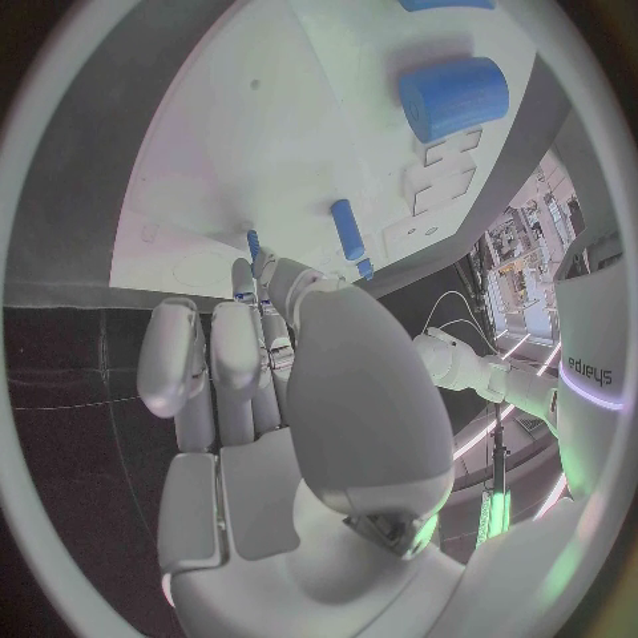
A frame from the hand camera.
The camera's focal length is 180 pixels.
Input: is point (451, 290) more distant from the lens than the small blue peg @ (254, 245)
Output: Yep
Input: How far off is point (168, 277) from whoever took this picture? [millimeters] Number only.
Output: 158
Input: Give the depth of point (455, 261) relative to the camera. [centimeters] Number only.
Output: 57
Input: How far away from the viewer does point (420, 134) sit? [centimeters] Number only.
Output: 7
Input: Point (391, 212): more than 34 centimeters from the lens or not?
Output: Nope
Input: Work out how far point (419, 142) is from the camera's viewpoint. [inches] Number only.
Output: 4
